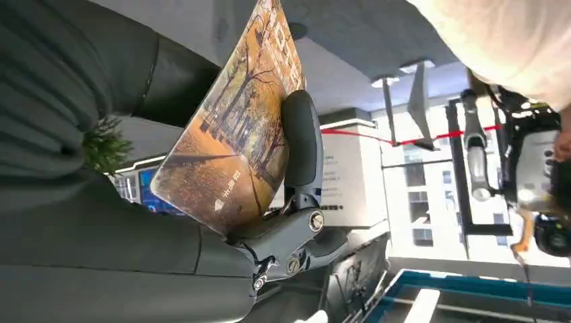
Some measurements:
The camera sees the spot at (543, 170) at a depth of 1337 millimetres.
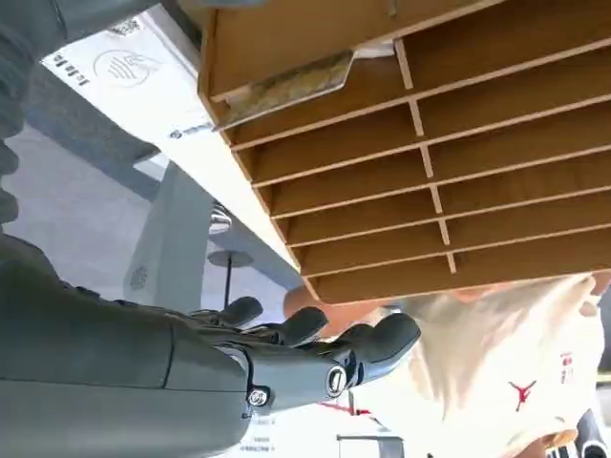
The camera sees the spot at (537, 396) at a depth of 763 millimetres.
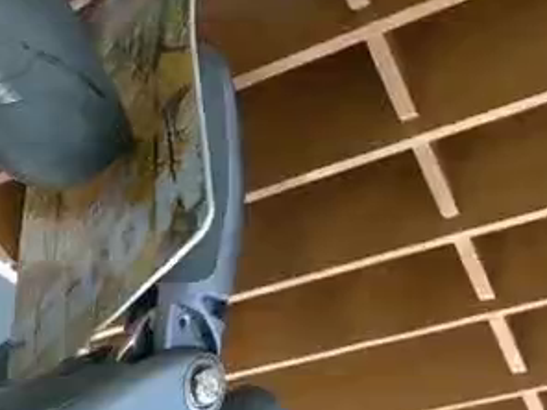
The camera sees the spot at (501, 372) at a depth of 223 millimetres.
